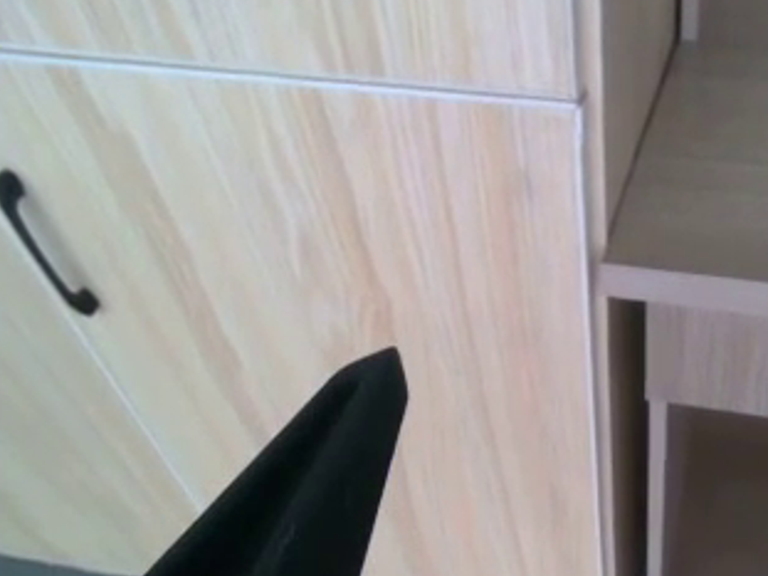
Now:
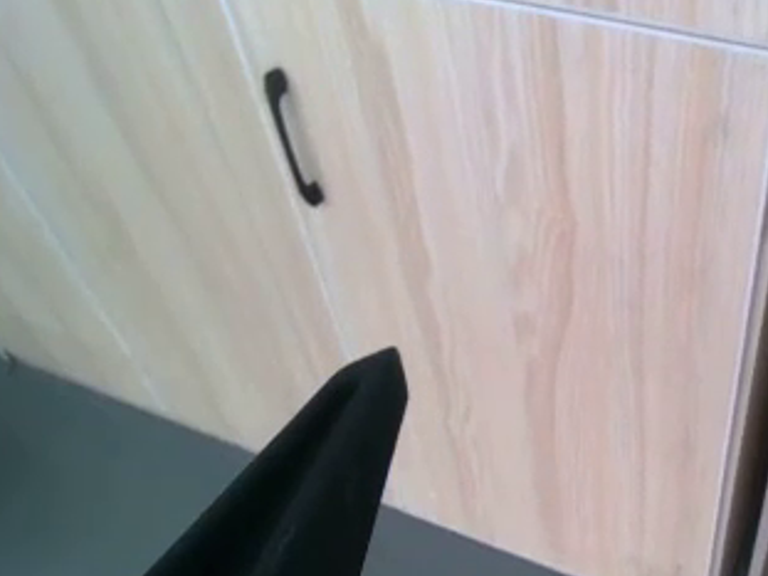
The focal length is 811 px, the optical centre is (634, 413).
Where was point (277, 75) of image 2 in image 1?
[8, 178]
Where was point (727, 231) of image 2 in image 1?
[552, 289]
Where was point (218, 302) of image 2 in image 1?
[5, 426]
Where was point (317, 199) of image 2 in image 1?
[90, 306]
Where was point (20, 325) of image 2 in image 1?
out of view
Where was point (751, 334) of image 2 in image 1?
[600, 387]
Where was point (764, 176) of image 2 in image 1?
[579, 230]
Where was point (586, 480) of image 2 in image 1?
[459, 552]
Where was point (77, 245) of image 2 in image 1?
out of view
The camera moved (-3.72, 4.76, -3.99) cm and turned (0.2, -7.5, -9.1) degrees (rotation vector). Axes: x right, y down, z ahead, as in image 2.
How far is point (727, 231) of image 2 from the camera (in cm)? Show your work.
Match in image 1: (552, 289)
Lens distortion: small
Corrected for the turn = (552, 289) rotated by (-0.2, 7.5, 9.1) degrees = (678, 289)
Parallax in y = 289 - 231 = 58 px
Pixels from centre = 289 - 413 = -124 px
Depth = (focal length * move down - pixels from centre * move ahead) / parallax = (811 * 4.76 - (-124) * (-3.99)) / 58 = (3860.36 - 494.76) / 58 = 3365.6 / 58 = 58.0 cm
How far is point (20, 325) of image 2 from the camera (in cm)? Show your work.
Match in image 1: out of view, so can't triangulate
Depth by eye: about 114.0 cm
